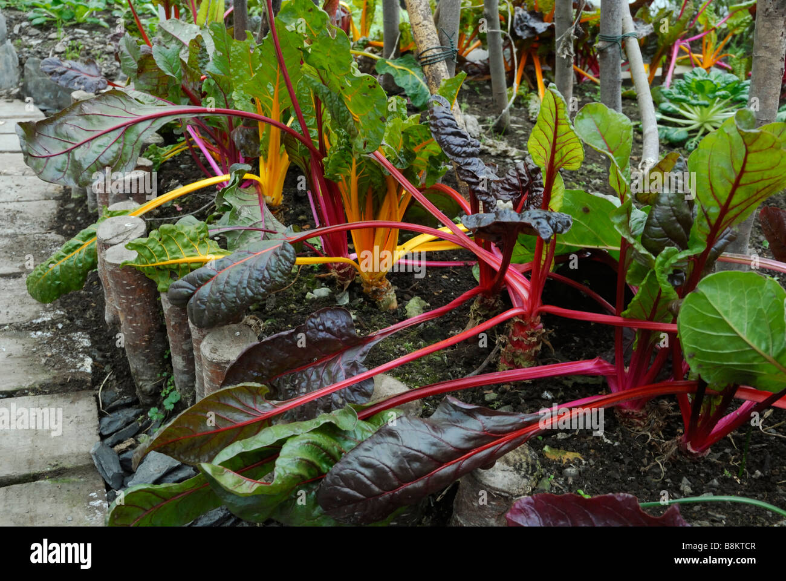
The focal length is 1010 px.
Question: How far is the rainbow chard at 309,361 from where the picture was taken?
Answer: 121.9 cm

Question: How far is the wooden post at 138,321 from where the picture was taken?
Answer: 151.7 cm

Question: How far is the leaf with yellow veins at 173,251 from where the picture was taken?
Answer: 130.3 cm

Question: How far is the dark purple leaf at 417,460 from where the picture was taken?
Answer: 103.2 cm

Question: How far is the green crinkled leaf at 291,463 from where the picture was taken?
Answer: 103.9 cm

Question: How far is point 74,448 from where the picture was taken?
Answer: 148.5 cm

